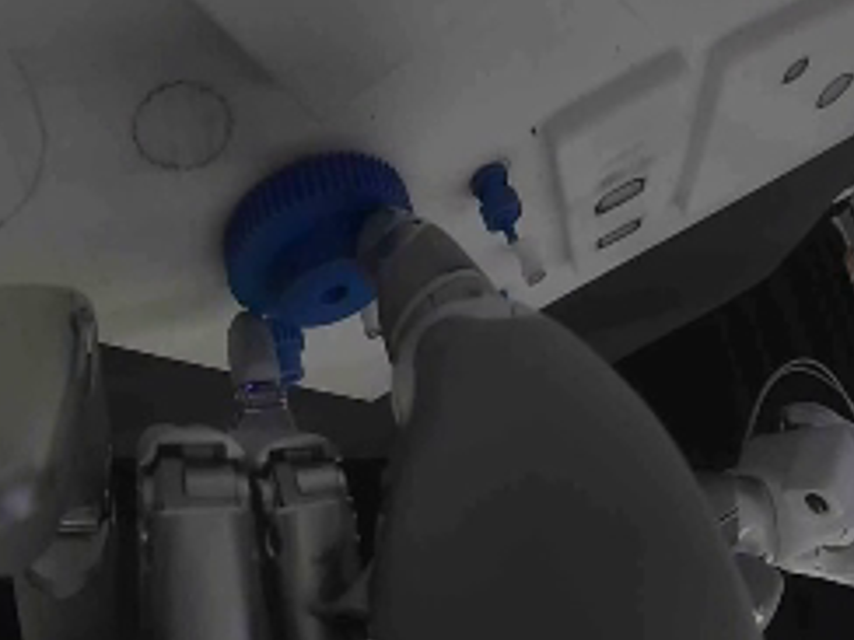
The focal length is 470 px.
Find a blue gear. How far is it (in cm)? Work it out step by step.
Pixel: (288, 246)
Opposite edges: (280, 315), (341, 155)
Apparent span = sqrt((341 - 280)^2 + (315 - 155)^2) = 171 px
True span ≈ 4.6 cm
Distance from the camera = focal length * true span / apparent span = 470 * 4.6 / 171 = 12.6 cm
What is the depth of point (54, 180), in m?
0.09
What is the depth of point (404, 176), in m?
0.14
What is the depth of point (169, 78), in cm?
8.3
